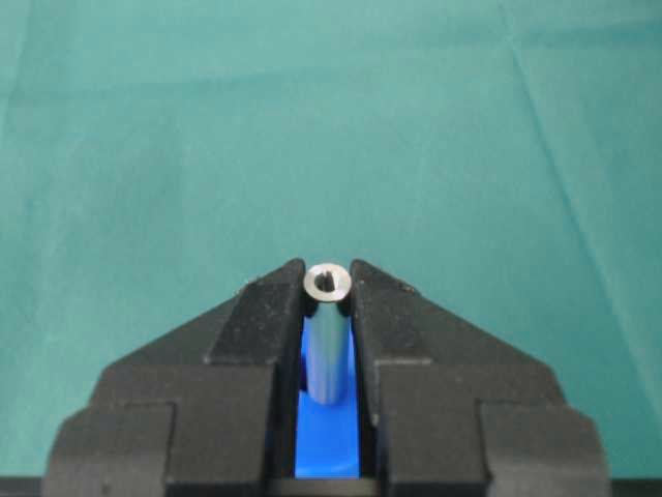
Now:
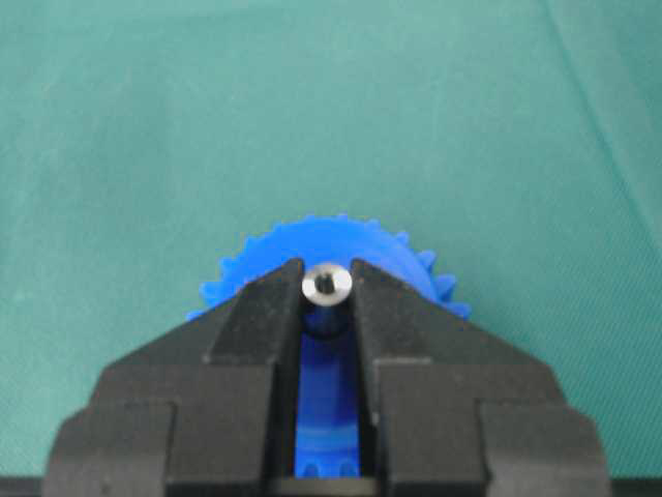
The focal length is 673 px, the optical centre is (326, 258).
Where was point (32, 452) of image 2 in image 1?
hidden
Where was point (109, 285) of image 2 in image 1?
[128, 329]
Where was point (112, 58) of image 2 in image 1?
[132, 120]
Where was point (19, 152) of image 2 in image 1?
[48, 206]
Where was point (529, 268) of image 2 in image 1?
[498, 320]
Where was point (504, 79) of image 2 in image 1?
[482, 146]
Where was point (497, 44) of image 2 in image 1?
[477, 113]
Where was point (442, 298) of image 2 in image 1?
hidden
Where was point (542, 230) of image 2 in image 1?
[511, 285]
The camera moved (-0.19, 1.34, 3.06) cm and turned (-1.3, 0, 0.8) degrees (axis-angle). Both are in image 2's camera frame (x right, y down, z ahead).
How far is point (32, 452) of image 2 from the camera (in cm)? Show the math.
In image 1: hidden, so can't triangulate
Estimated depth: about 19.8 cm
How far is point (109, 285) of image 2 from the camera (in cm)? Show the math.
In image 1: (128, 329)
Lens distortion: small
Corrected for the turn = (128, 329) rotated by (1.3, 0, -0.8) degrees = (129, 316)
Parallax in y = 316 - 285 = 31 px
Pixels from centre = 316 - 258 = 58 px
Depth = (focal length * move down - pixels from centre * move ahead) / parallax = (673 * 1.34 - 58 * 3.06) / 31 = (901.82 - 177.48) / 31 = 724.34 / 31 = 23.4 cm
